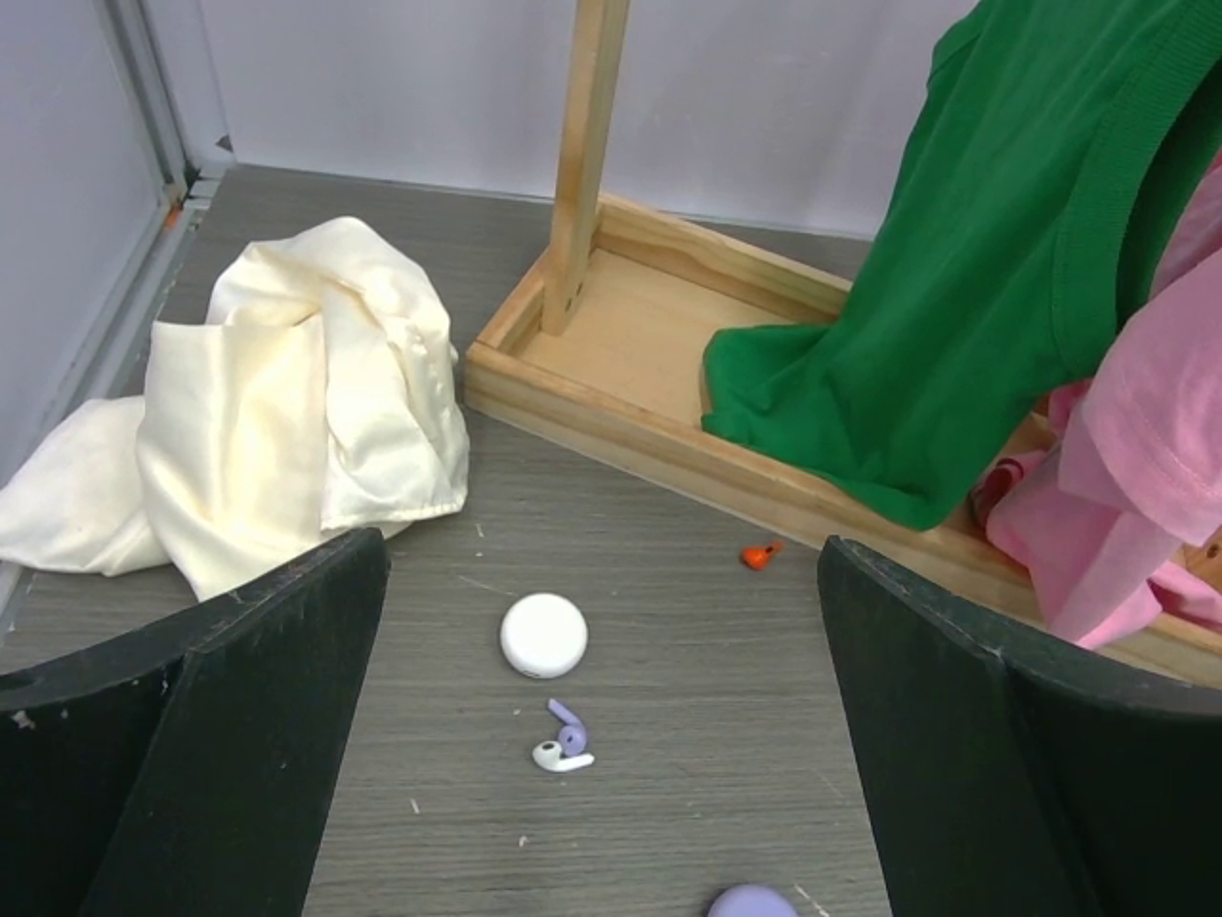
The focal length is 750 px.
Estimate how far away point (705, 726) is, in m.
0.422
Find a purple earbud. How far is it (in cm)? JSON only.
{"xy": [575, 736], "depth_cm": 39.6}
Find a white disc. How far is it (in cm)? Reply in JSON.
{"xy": [545, 631], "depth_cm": 42.1}
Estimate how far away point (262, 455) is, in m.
0.405
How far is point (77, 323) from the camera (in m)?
0.548
